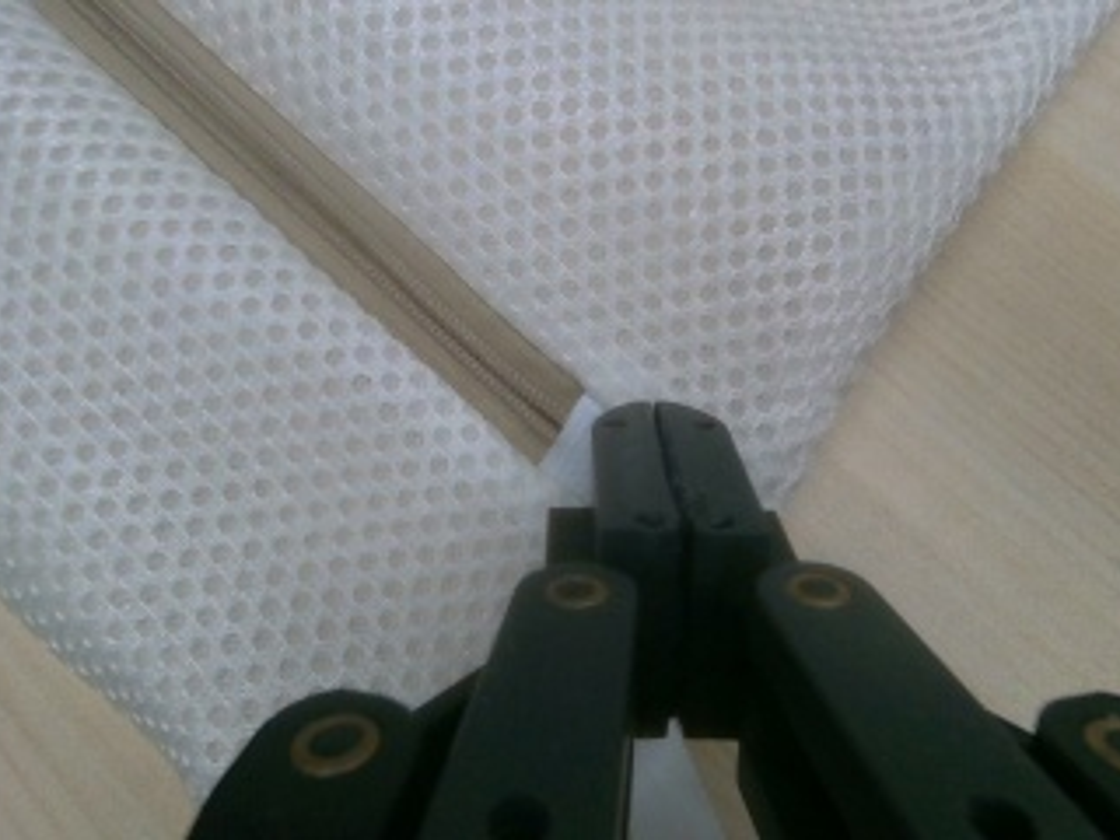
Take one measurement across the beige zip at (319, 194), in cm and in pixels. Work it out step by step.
Actual size ~ 1.1 cm
Endpoints: (286, 232), (342, 170)
Apparent size = sqrt((342 - 286)**2 + (232 - 170)**2) = 84 px
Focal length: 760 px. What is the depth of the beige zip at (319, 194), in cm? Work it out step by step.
Depth = focal length * actual size / apparent size = 760 * 1.1 / 84 = 10.0 cm
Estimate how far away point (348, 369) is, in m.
0.095
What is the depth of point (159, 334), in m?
0.095
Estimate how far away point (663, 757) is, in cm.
8.4
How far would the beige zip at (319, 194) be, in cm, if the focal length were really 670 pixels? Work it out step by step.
Depth = focal length * actual size / apparent size = 670 * 1.1 / 84 = 8.8 cm
